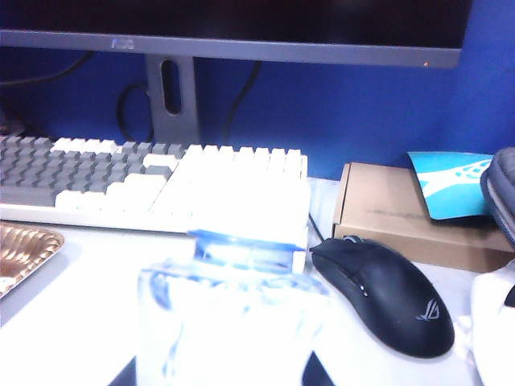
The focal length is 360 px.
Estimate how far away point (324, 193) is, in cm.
47.3
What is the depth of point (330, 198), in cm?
46.1
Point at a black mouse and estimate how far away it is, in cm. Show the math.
Location: (394, 297)
Endpoints: (360, 316), (416, 267)
Span in pixels = sqrt((416 - 360)**2 + (316 - 267)**2) = 74 px
Physical span ~ 5.6 cm
Distance = focal length * physical span / span in pixels = 360 * 5.6 / 74 = 27.2 cm
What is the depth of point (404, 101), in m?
0.442
